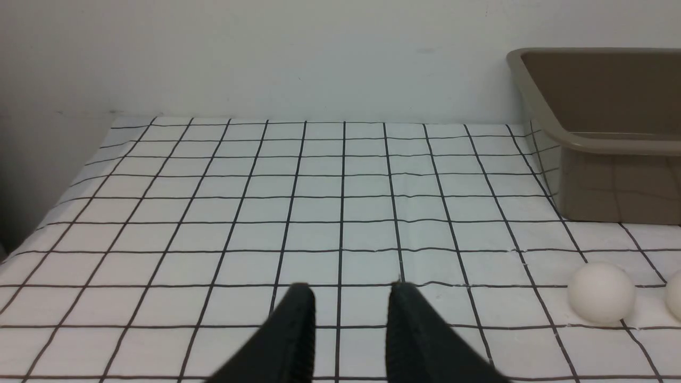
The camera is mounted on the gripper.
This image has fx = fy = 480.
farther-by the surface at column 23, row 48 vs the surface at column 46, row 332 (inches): 9.8
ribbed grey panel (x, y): not in this picture
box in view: true
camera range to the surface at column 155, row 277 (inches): 13.8
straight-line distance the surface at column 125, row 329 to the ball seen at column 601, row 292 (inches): 12.5
